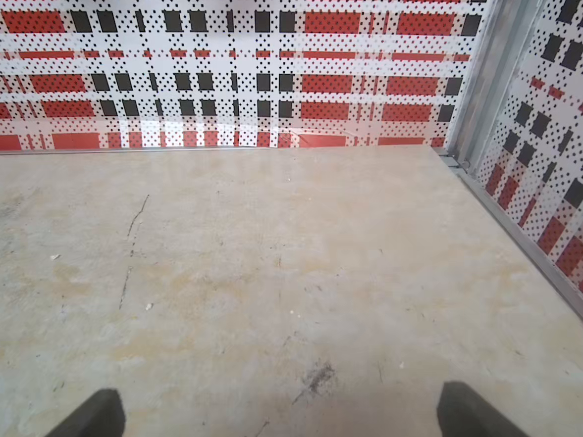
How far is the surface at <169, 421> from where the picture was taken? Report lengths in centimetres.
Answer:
~18.9 centimetres
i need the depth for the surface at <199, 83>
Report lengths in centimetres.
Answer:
~45.6 centimetres
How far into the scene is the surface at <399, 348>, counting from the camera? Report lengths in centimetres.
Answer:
~23.4 centimetres
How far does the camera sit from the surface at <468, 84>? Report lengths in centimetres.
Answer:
~46.0 centimetres
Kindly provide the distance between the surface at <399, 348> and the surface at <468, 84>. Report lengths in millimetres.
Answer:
~374 millimetres
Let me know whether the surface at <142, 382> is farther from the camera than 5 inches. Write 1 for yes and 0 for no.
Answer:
1
